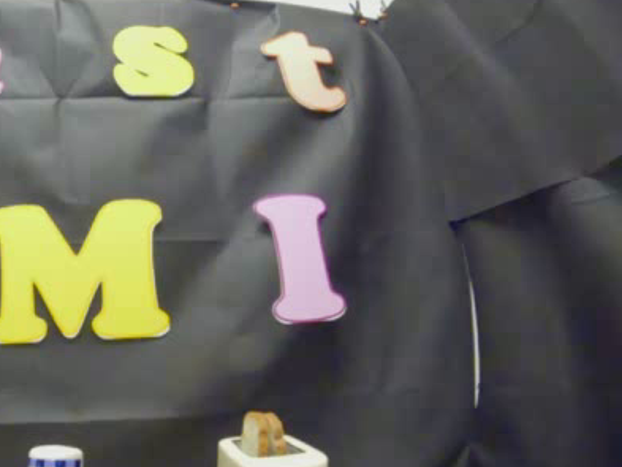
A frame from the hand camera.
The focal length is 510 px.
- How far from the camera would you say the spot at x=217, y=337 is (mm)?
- Around 965 millimeters.
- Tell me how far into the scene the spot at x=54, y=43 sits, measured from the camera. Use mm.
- About 1053 millimeters.
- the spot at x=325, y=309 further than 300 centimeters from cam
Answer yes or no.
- no
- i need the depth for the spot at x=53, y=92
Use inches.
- The depth is 39.4 inches.
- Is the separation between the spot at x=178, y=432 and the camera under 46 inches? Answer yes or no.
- yes
